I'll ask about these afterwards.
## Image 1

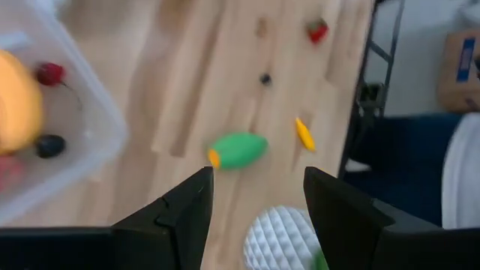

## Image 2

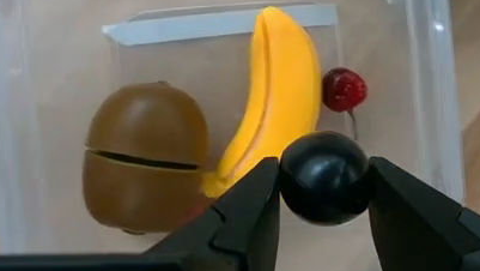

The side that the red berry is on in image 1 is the left.
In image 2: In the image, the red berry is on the right.
